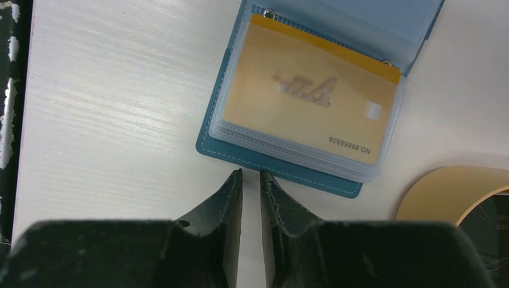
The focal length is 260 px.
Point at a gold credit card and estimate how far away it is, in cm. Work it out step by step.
Location: (311, 95)
Edges: (237, 66), (390, 112)
Apparent size = √((390 - 237)² + (112 - 66)²) = 160 px
Actual size ≈ 8.3 cm
Distance from the camera = focal length × actual size / apparent size = 260 × 8.3 / 160 = 13.5 cm
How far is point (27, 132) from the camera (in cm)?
13.3
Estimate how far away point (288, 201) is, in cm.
9.6
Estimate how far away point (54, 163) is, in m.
0.138
